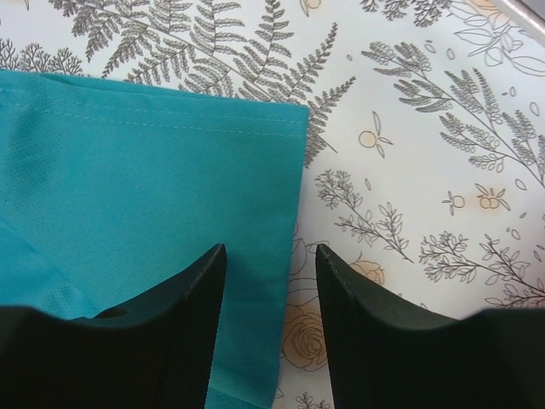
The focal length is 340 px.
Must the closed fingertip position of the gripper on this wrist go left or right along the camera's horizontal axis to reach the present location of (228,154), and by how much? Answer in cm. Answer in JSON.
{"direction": "left", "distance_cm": 1.9}

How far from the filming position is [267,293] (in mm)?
157

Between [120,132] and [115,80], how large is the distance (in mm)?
28

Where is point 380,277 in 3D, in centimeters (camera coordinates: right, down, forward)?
(5.1, 3.2, 15.7)

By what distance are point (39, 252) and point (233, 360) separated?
104 millimetres

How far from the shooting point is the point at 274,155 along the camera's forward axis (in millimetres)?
158

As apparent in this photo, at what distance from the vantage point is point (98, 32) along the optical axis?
16.5 centimetres

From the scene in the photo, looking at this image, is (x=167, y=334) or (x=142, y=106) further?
(x=142, y=106)

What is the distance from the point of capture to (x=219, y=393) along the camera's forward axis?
0.153 m

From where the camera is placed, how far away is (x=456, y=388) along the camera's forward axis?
0.133 feet

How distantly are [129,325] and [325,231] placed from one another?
11.2 cm

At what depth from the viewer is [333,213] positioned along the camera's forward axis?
0.159 metres

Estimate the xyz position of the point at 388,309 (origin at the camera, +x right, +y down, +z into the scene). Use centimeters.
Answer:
(2.7, 2.3, 7.7)

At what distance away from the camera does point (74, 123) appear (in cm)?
15.6

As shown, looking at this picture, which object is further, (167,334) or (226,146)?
(226,146)

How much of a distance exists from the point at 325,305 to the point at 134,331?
78 millimetres

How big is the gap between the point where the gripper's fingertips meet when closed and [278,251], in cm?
0.9

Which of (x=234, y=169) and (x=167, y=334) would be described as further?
(x=234, y=169)

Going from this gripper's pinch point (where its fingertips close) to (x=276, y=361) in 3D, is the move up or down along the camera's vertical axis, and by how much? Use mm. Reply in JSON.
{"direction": "down", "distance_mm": 53}

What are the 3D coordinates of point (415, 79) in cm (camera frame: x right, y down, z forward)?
(6.9, -6.2, 16.0)

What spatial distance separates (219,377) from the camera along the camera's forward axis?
15.3cm

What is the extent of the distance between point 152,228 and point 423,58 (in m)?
0.153

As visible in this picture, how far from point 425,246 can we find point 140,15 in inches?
7.06

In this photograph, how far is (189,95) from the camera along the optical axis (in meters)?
0.162

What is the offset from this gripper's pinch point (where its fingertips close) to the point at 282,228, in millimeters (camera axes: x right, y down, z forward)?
(6, -10, 9)
